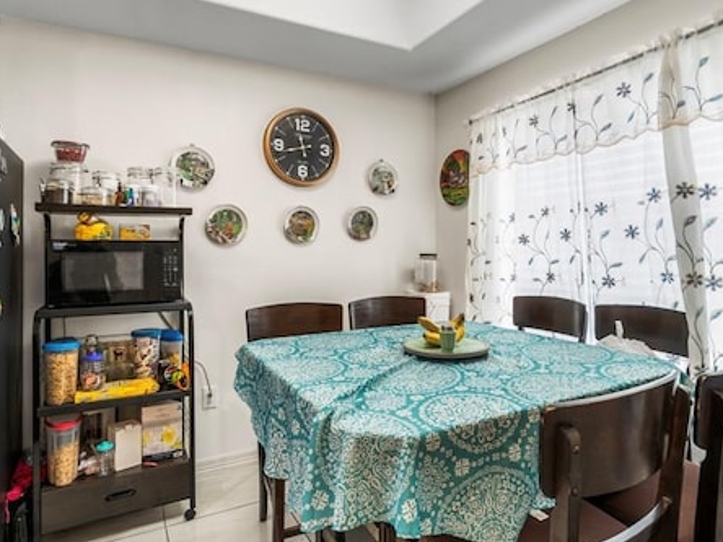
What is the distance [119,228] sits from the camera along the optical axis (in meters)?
2.52

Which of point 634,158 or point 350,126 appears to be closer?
point 634,158

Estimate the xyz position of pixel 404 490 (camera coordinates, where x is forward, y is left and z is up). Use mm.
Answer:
(982, -90, -445)

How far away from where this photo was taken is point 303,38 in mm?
2553

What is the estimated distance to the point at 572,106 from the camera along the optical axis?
239 centimetres

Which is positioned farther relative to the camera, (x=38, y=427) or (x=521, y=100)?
(x=521, y=100)

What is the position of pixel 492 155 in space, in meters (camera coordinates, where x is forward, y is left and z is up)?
(2.93, -0.84, 0.75)

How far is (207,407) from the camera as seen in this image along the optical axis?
2.86 m

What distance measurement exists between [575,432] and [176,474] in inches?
82.7

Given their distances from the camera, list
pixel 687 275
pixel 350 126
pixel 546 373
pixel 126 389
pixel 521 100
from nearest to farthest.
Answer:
pixel 546 373
pixel 687 275
pixel 126 389
pixel 521 100
pixel 350 126

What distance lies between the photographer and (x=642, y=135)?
2.08 m

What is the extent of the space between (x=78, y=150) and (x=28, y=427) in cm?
138

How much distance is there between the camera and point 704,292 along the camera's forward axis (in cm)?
186

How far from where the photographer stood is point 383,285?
342 centimetres

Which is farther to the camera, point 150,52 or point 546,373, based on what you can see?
point 150,52

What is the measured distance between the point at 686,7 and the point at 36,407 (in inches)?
130

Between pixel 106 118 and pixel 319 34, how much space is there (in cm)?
124

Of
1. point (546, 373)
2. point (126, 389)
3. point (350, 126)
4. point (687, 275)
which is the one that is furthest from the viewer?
point (350, 126)

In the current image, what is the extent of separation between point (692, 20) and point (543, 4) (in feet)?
2.14

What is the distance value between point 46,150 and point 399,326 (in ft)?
6.60

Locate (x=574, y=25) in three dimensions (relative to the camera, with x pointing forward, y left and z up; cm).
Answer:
(240, -115, 133)

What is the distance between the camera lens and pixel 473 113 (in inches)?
126

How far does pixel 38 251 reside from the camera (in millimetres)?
2440
